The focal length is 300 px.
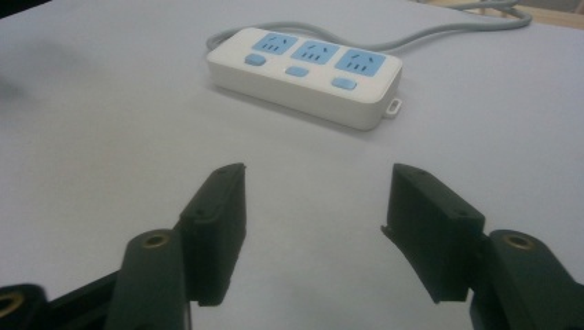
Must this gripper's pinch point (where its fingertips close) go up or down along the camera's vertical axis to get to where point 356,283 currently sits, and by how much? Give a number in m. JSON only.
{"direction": "down", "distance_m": 0.056}

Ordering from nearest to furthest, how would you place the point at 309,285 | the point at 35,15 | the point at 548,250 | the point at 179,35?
the point at 548,250, the point at 309,285, the point at 179,35, the point at 35,15

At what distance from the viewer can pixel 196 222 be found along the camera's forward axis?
0.228 feet

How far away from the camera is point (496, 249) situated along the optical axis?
6.4 centimetres

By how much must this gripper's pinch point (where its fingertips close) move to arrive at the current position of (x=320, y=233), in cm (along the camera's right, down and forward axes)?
(0.9, 3.3, 7.1)

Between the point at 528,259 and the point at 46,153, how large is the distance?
0.315 meters

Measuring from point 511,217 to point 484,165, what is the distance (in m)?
0.041

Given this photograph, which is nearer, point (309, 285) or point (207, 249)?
point (207, 249)

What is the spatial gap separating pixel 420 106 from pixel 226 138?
0.164 m

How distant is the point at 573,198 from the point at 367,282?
0.144 metres

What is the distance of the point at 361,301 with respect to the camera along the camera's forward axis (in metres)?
0.156

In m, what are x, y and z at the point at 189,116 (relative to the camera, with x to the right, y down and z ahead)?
(-0.089, -0.044, 0.263)

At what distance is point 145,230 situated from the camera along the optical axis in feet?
0.633

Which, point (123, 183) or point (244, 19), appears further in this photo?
point (244, 19)

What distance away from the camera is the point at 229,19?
38.1 centimetres

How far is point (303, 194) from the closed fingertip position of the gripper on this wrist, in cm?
9.0

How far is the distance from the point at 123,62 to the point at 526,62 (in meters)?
0.416

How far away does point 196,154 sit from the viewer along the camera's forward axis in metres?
0.233

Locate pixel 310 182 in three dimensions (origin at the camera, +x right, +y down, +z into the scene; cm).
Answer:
(1.4, 1.1, 20.8)

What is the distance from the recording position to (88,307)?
0.064 meters

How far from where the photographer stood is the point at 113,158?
0.775 ft

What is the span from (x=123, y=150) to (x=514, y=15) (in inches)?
17.32

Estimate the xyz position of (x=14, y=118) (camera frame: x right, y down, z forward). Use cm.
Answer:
(-26.1, -4.5, 28.0)

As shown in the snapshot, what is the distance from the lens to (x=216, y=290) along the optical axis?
0.242 feet

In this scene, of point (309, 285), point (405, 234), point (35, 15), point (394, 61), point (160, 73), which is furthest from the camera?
point (35, 15)

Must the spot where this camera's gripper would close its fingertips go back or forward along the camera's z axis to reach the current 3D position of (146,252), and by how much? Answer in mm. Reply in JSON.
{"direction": "back", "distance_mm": 48}

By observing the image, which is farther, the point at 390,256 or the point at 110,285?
the point at 390,256
